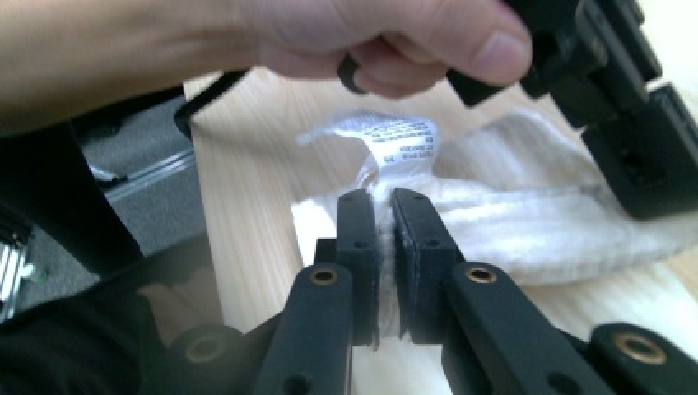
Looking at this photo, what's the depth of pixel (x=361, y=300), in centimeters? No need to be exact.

8 centimeters

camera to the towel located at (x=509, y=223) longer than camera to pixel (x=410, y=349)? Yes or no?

No

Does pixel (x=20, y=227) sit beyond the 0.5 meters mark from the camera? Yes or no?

Yes

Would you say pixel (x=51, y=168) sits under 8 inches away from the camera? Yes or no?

No

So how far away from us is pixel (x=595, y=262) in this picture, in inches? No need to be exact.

5 inches

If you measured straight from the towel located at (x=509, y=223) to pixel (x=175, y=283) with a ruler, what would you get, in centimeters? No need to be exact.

31 centimeters

